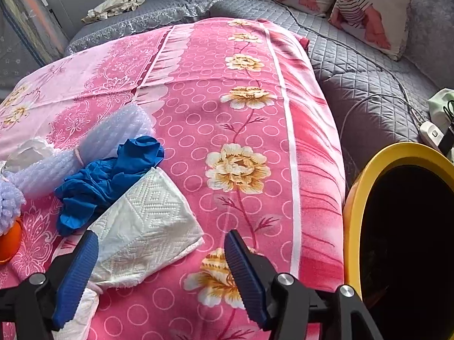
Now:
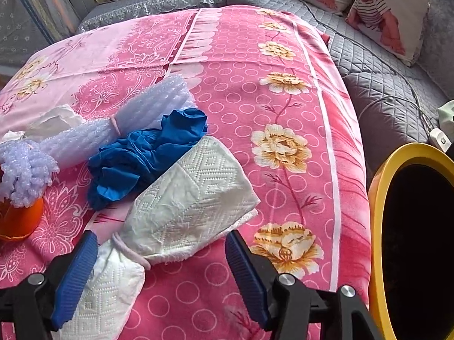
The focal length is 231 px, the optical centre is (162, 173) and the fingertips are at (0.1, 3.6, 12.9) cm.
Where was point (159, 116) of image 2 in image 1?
[116, 145]
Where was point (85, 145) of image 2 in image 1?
[53, 176]
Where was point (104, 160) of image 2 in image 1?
[66, 191]
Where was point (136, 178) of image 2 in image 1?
[93, 207]
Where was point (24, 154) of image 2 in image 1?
out of view
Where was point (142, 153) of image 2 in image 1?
[97, 183]
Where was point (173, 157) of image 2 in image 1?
[124, 187]
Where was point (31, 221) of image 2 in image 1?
[10, 247]
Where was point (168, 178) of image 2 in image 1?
[116, 210]
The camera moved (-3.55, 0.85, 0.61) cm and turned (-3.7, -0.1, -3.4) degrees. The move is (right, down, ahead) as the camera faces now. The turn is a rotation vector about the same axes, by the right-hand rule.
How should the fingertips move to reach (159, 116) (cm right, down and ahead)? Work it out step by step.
Same point in image 1: (116, 145)
Lens distortion: small
Without the rotation = (116, 145) rotated by (3.7, 0.1, 3.4) degrees = (118, 127)
Parallax in x = 118 - 159 = -41 px
Pixels from centre = 118 - 162 = -44 px
Depth = (focal length * move right - pixels from centre * move ahead) / parallax = (231 * (-3.55) - (-44) * 0.61) / (-41) = (-820.05 - (-26.84)) / (-41) = -793.21 / (-41) = 19.3 cm
Right of the camera = (x - centre x) * depth / focal length = (159 - 162) * 19.3 / 231 = -0.3 cm
Down from the camera = (y - centre y) * depth / focal length = (116 - 173) * 19.3 / 231 = -4.8 cm
From the fingertips = (right, down, depth) - fingertips = (-0.3, -4.8, 19.3) - (0.1, 3.6, 12.9) = (-0.4, -8.4, 6.4) cm
If I closed now, would that point be between the fingertips? no
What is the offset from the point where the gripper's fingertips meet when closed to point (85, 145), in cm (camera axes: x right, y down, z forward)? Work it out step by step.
Same point in image 1: (53, 176)
Lens distortion: too large to triangulate
Depth by eye ~ 19.6 cm
Right of the camera ~ -6.8 cm
Down from the camera ~ -2.5 cm
From the fingertips = (right, down, depth) - fingertips = (-6.8, -2.5, 19.6) - (0.1, 3.6, 12.9) = (-6.9, -6.1, 6.7) cm
If I closed now, would that point be between the fingertips? no
